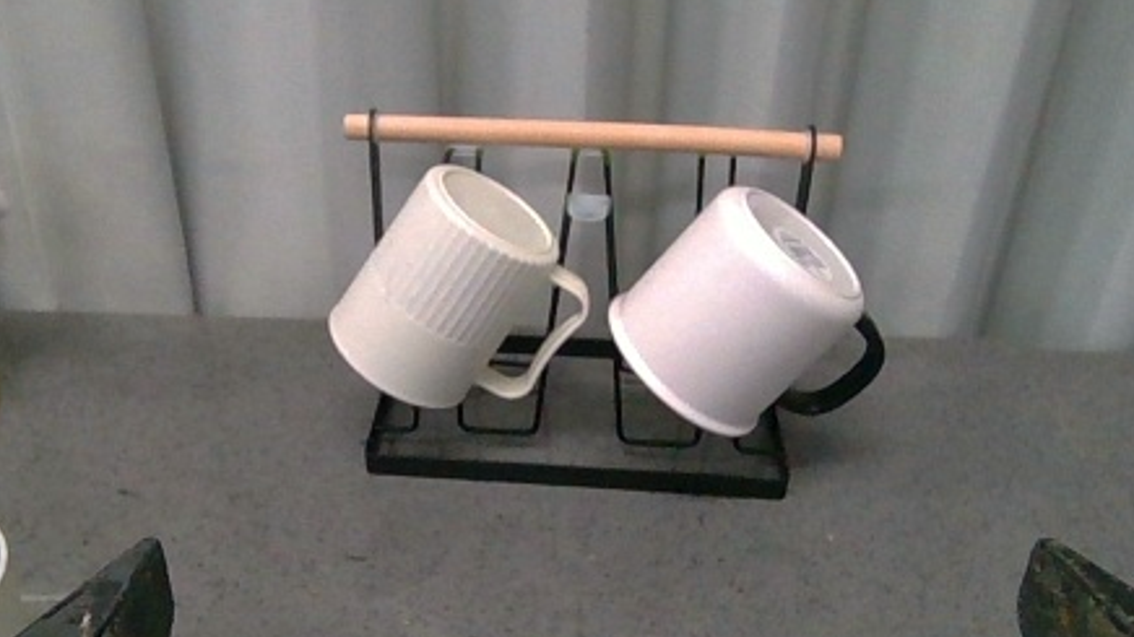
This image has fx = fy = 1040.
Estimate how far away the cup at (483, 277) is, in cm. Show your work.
True size ≈ 11.4 cm
Edges: (402, 398), (530, 208)
Size in pixels = sqrt((530 - 402)^2 + (398 - 208)^2) = 229 px
Depth = focal length * true size / size in pixels = 1040 * 11.4 / 229 = 51.8 cm
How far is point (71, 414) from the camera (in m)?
0.61
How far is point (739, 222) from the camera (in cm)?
46.6
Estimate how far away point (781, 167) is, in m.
0.54
